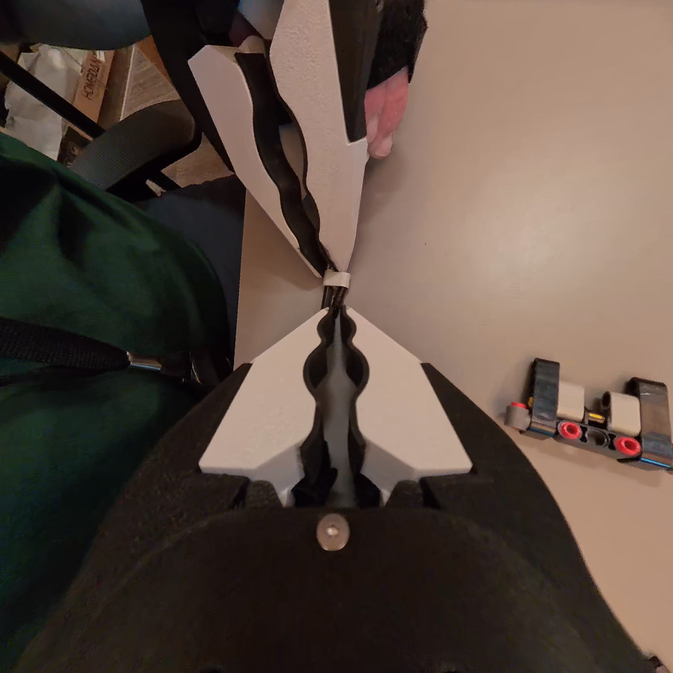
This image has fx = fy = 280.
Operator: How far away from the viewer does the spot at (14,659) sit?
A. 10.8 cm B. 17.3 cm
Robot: A. 10.8 cm
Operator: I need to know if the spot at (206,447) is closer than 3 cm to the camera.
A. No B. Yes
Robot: A. No
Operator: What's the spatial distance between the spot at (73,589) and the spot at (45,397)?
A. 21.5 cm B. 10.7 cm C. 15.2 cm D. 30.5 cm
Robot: B. 10.7 cm
